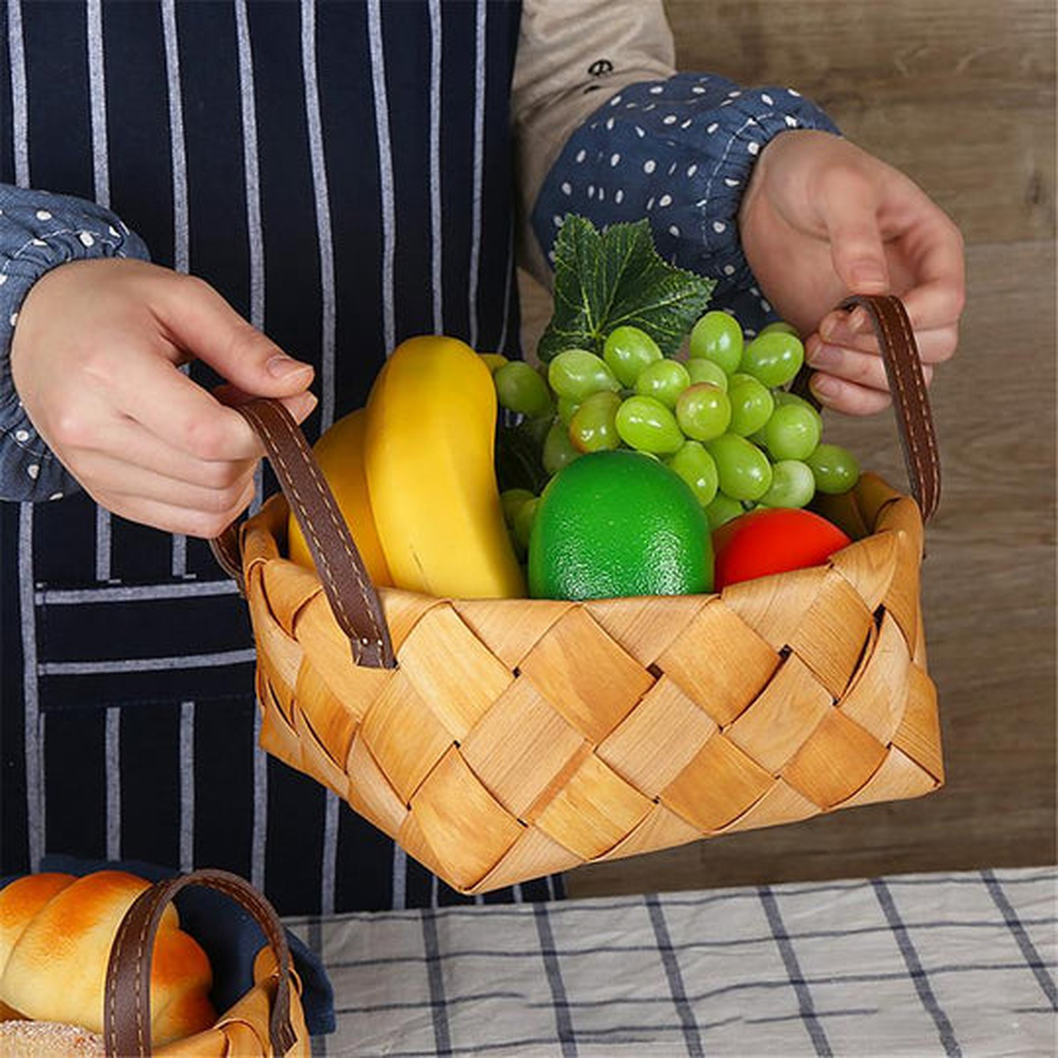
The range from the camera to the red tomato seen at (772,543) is 93.9 centimetres.
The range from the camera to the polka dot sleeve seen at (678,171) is 120.3 centimetres.
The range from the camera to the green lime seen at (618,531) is 90.9 centimetres.
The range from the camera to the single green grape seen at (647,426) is 97.5 centimetres.
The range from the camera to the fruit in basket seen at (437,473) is 93.0 centimetres.
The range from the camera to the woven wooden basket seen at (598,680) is 88.1 centimetres.
